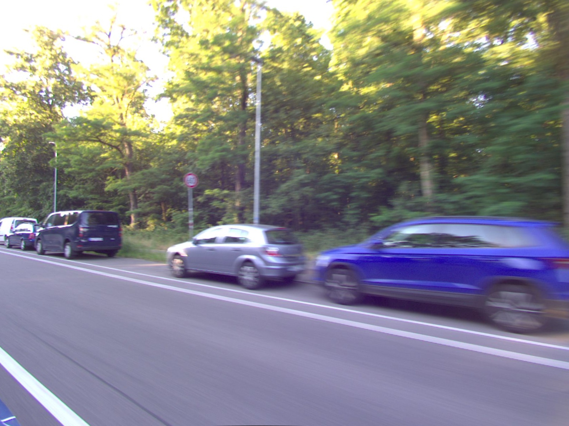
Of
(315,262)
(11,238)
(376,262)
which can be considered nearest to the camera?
(376,262)

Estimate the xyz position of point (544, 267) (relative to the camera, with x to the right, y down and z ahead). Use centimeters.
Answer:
(341, 70, 490)

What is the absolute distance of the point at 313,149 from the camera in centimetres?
1643

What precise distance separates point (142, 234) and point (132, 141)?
306 inches

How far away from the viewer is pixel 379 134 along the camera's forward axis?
1546 cm

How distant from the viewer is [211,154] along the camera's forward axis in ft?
64.8

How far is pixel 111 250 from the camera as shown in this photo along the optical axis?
14.4 meters

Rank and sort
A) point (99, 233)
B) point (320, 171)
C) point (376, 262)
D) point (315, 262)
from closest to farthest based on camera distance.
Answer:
point (376, 262) → point (315, 262) → point (99, 233) → point (320, 171)

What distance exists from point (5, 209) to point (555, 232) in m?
61.0

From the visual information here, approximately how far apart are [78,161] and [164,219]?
9037 mm

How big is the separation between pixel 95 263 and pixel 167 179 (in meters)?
12.4

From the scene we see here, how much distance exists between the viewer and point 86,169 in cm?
2811

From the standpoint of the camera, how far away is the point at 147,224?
90.8 ft

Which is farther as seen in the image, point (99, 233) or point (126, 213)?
point (126, 213)

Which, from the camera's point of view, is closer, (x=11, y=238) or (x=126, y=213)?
(x=11, y=238)

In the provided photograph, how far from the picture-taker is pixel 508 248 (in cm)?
522

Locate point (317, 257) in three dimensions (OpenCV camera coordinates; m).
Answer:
(0.65, 0.88, 7.25)

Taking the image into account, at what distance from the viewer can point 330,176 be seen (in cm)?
1870

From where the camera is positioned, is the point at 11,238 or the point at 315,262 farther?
the point at 11,238

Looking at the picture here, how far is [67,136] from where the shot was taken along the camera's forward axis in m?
22.5

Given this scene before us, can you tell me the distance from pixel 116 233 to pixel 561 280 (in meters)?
14.4

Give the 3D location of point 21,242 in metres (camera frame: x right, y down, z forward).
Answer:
(-14.12, 1.55, 18.16)

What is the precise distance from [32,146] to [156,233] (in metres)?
18.1
